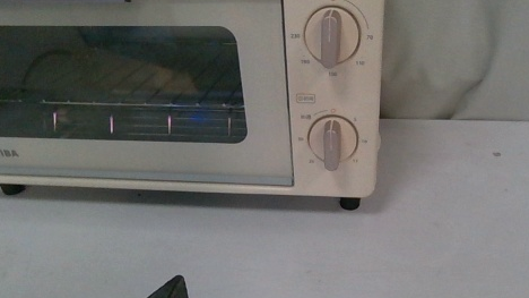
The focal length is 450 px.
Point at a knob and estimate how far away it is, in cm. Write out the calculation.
Pixel: (331, 33)
Opposite edges: (312, 15), (352, 55)
Size in pixels = √((352 − 312)² + (55 − 15)²) = 57 px
Real size ≈ 3.5 cm
Depth = focal length × real size ÷ size in pixels = 450 × 3.5 ÷ 57 = 27.6 cm
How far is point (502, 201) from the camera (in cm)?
40.1
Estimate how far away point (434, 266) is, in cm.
32.8
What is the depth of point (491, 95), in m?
0.526
